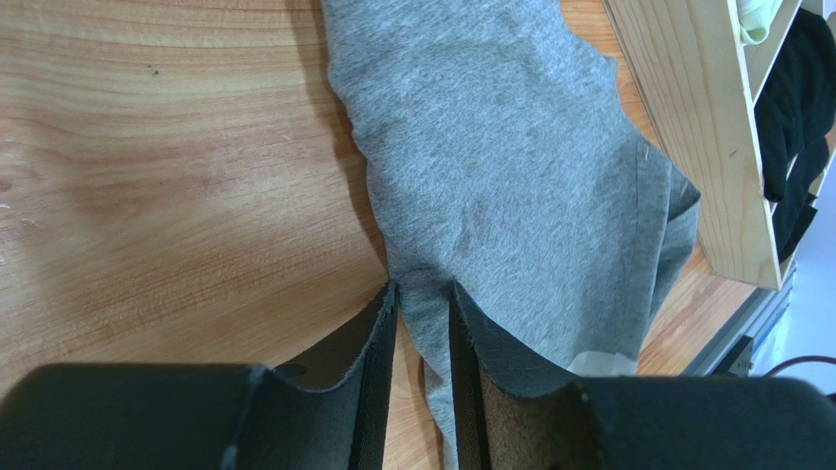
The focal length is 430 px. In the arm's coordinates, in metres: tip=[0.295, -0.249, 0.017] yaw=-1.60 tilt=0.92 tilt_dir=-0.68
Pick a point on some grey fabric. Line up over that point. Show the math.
Grey fabric: pixel (532, 203)
Where the gripper would land: (413, 289)
Error right in the image: about 0.062 m
Error up in the image: about 0.028 m
Image right, in the arm's axes = (cos(yaw), sin(yaw)) = (cos(-1.60), sin(-1.60)) = (-0.029, -1.000)
Image up, in the arm's axes = (-sin(yaw), cos(yaw)) = (1.000, -0.029)
Move = error right * image right + error up * image up = 0.062 * (-0.029, -1.000) + 0.028 * (1.000, -0.029) = (0.026, -0.063) m
Target = tip + move = (0.295, -0.249) + (0.026, -0.063) = (0.321, -0.312) m
Length of the move = sqrt(0.026^2 + (-0.063)^2) = 0.068 m
Lined up already (within 0.02 m)? 0.068 >= 0.02, so no
